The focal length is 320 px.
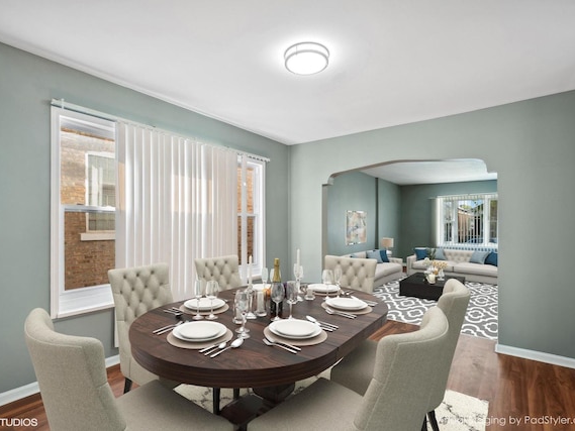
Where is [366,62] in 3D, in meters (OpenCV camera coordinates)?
(0.60, -1.18, 2.45)

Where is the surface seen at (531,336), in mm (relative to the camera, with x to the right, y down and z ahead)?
(2395, 1195, 3194)

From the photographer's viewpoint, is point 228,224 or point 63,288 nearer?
point 63,288

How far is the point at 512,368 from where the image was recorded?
9.69 ft

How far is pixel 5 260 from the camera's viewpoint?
218 cm

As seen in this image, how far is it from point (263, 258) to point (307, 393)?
2954 mm

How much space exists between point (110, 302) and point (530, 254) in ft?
13.2

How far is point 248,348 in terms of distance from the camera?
4.66 ft

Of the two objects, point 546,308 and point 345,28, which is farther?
point 546,308

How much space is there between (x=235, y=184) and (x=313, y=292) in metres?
1.97

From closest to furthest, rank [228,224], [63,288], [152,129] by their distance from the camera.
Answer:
[63,288] < [152,129] < [228,224]

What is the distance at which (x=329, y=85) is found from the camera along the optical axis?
288 cm

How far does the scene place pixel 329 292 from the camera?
245cm

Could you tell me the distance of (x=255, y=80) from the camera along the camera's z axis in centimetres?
277

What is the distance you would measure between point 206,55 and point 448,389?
3.22 metres

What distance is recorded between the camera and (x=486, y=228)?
8.66 m

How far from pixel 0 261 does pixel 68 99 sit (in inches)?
52.5

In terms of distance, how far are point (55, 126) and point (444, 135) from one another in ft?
12.6

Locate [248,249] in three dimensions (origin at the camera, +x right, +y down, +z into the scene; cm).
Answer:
(-56, 49, 447)

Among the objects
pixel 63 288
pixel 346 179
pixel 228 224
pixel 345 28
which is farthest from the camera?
pixel 346 179

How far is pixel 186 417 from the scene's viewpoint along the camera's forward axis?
1.33 metres

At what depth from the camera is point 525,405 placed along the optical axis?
7.72ft
